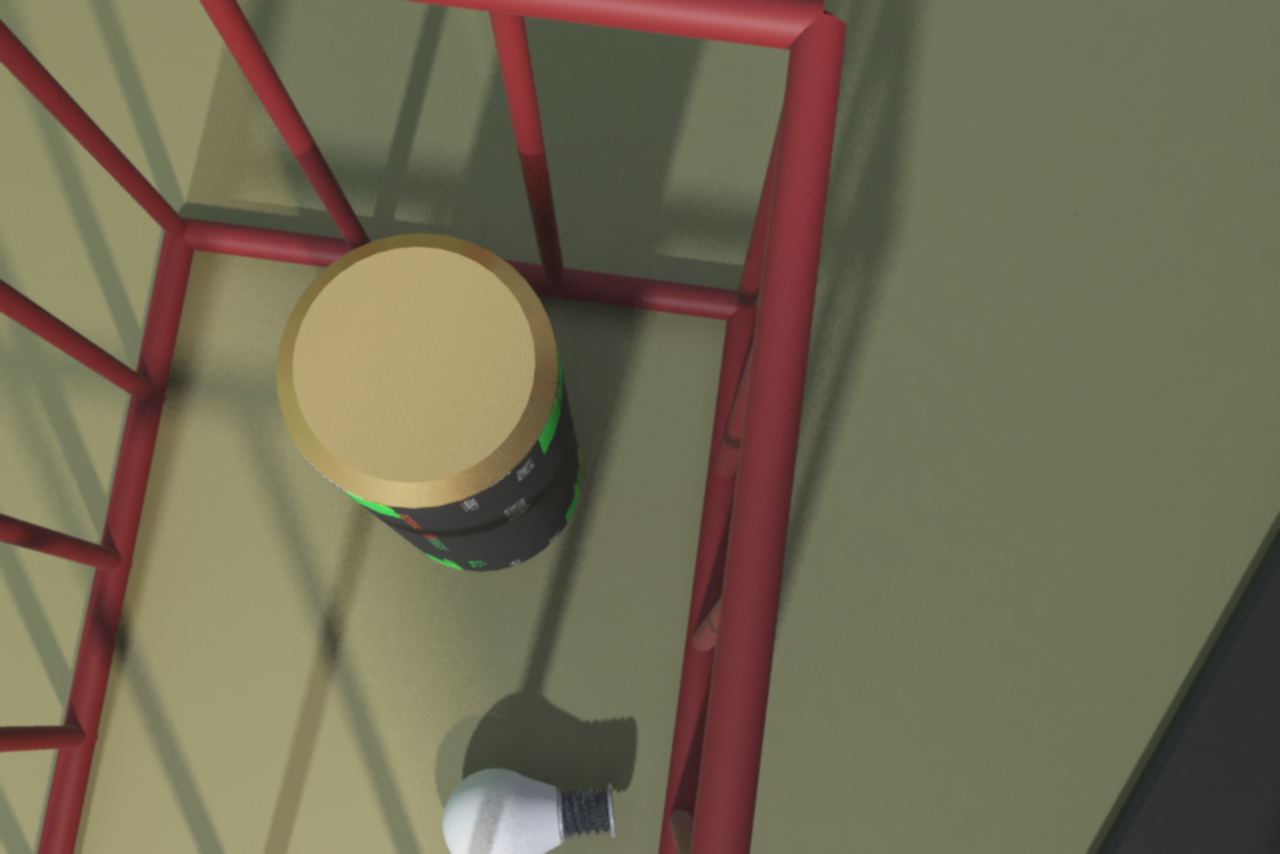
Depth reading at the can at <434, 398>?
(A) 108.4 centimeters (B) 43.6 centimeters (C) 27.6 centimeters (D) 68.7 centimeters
(C)
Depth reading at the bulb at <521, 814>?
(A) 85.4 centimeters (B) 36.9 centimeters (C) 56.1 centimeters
(B)
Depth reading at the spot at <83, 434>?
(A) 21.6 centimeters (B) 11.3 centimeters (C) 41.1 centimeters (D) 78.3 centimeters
(C)
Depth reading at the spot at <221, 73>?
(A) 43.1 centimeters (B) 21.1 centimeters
(A)
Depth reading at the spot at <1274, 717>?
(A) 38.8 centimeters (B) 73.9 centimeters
(A)
